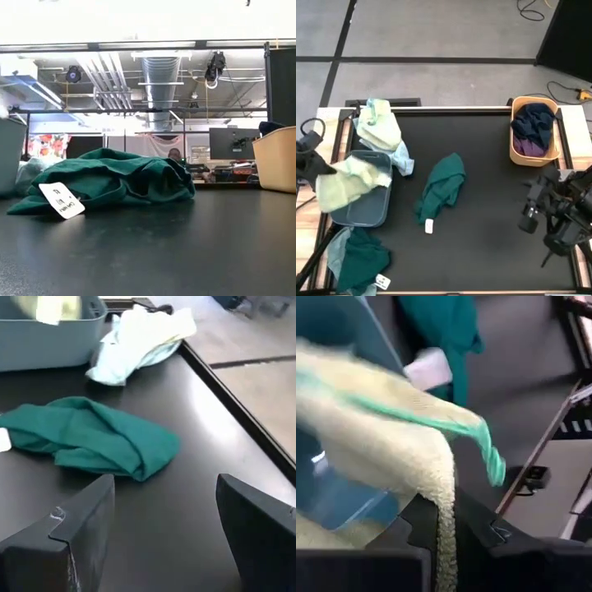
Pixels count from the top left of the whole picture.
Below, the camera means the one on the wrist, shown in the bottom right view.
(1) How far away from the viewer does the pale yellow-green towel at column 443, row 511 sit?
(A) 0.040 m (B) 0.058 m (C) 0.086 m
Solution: C
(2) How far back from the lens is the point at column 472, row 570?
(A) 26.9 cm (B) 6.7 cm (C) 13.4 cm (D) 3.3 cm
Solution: B
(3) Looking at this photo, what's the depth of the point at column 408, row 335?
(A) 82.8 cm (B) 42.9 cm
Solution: B
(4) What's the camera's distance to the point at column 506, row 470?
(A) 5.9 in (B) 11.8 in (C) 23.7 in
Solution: C
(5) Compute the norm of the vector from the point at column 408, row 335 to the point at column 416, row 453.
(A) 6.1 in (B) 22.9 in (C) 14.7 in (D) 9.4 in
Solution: C
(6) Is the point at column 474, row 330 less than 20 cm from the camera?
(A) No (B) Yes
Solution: A
